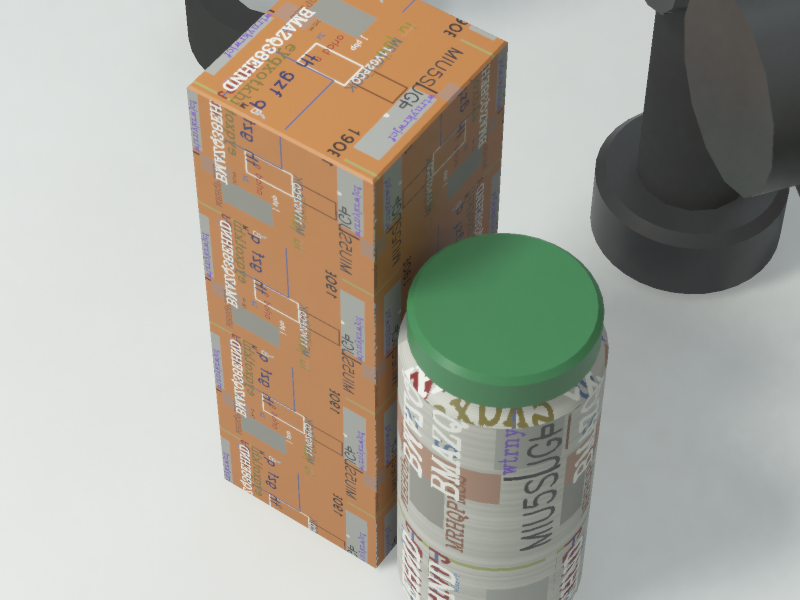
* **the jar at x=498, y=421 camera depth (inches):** 27.1
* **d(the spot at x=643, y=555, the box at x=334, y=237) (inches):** 7.9
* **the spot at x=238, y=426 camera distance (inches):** 31.5
